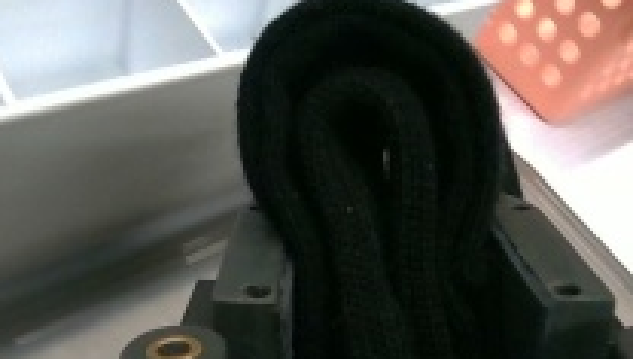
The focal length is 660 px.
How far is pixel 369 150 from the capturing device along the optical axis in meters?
0.086

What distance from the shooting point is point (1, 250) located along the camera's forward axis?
17.2 cm

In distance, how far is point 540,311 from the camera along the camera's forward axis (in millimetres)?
69

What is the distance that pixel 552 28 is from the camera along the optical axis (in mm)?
305

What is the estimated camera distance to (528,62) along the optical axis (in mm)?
320

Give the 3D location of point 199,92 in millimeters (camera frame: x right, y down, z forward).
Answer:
(-29, -21, 166)

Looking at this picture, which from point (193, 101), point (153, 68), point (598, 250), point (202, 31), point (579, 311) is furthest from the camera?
point (598, 250)

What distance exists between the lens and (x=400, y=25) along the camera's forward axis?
0.084 metres

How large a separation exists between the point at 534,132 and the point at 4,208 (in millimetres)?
242

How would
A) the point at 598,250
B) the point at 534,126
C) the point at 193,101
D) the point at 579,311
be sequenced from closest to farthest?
the point at 579,311 → the point at 193,101 → the point at 598,250 → the point at 534,126

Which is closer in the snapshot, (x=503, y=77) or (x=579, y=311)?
(x=579, y=311)

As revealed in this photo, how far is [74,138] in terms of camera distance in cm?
15.1

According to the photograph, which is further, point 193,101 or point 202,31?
point 202,31

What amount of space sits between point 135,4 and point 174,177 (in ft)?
0.230

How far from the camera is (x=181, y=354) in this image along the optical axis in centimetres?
6.9

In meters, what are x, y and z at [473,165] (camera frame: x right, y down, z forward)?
(0.019, -0.002, 0.082)

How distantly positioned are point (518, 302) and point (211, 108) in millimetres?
117

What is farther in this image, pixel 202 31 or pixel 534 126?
pixel 534 126

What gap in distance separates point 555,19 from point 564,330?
0.260 metres

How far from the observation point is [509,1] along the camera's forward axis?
31.4 centimetres

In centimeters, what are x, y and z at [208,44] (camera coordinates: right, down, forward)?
(-3.2, -4.0, 19.8)

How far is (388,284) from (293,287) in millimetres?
12

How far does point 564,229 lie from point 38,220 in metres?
0.205
